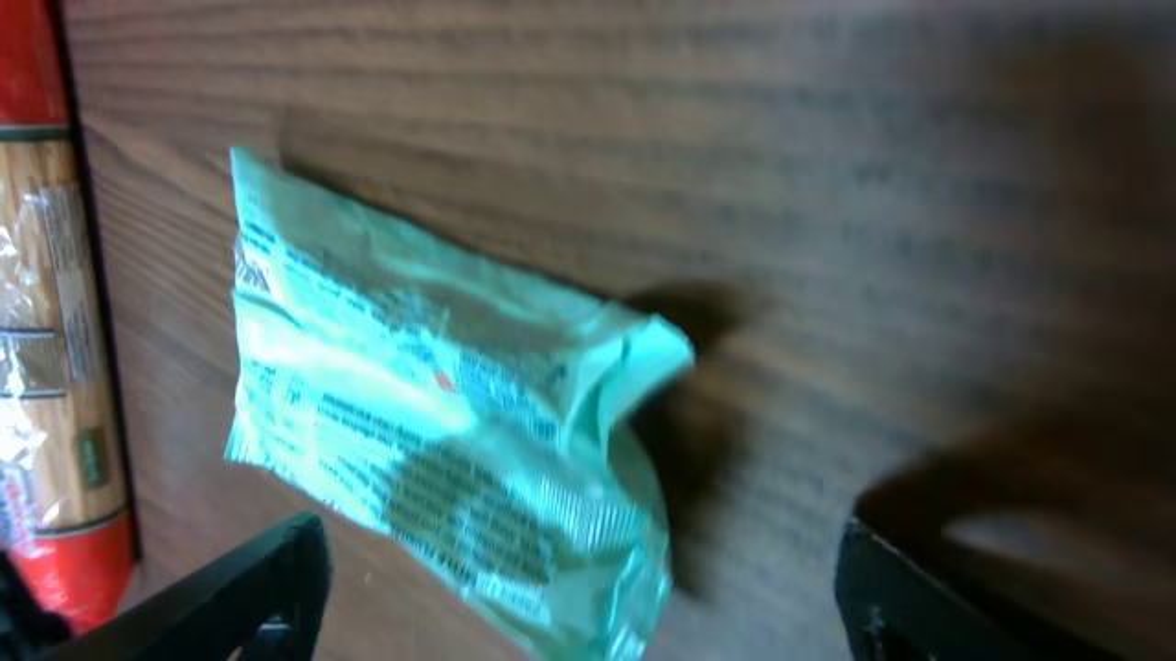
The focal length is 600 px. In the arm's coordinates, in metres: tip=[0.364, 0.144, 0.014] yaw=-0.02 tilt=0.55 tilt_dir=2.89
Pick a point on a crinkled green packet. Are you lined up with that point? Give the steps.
Crinkled green packet: pixel (443, 382)
Going straight down, the gripper lands at: (581, 546)
Gap right in the image: about -0.026 m
Gap up in the image: about 0.022 m
Image right, in the arm's axes = (cos(yaw), sin(yaw)) = (cos(-0.02), sin(-0.02)) = (1.000, -0.020)
Image up, in the arm's axes = (-sin(yaw), cos(yaw)) = (0.020, 1.000)
Move = gap right * image right + gap up * image up = -0.026 * (1.000, -0.020) + 0.022 * (0.020, 1.000) = (-0.026, 0.023) m
New position = tip + move = (0.364, 0.144) + (-0.026, 0.023) = (0.338, 0.167) m
Distance to move = sqrt((-0.026)^2 + 0.023^2) = 0.035 m
Lined up (within 0.02 m)? 0.035 >= 0.02, so no
